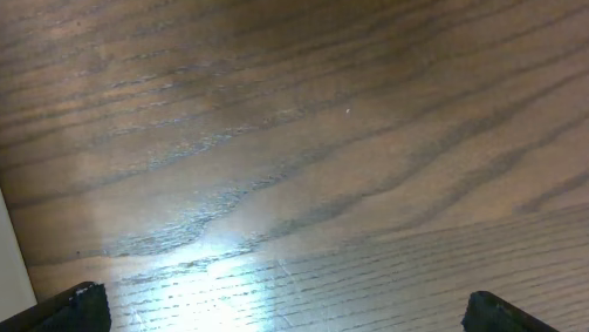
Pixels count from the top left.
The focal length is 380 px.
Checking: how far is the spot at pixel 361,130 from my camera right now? 16.6 cm
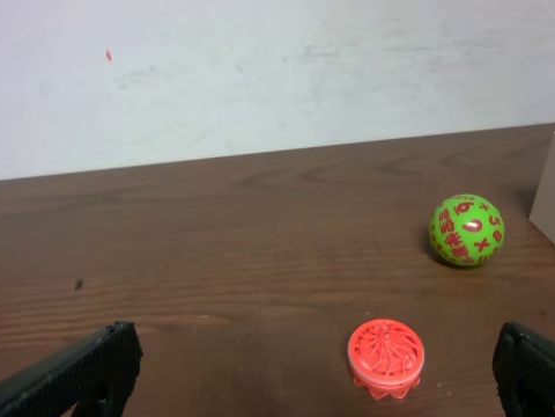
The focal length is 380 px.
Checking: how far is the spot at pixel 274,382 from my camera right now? 26.9 cm
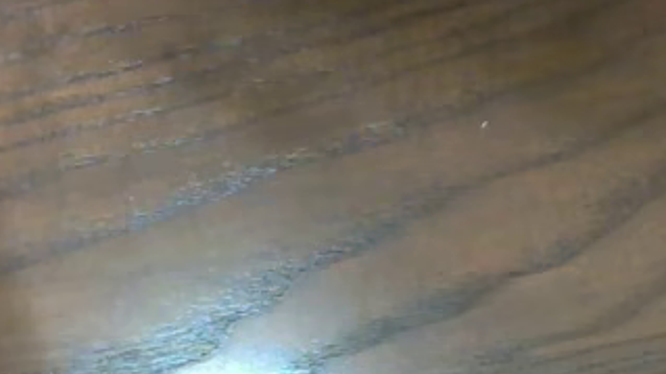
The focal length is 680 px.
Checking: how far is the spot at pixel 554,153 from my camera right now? 16.3 cm
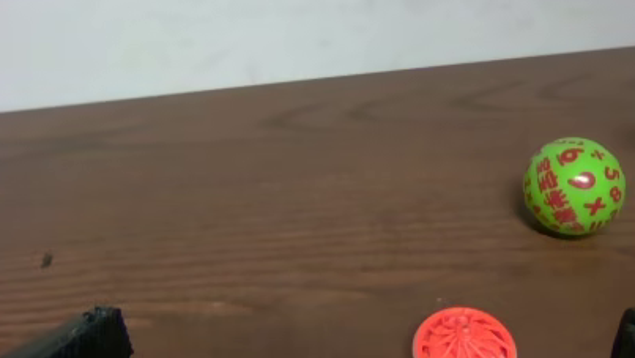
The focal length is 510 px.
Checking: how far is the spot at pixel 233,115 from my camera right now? 55.2 cm
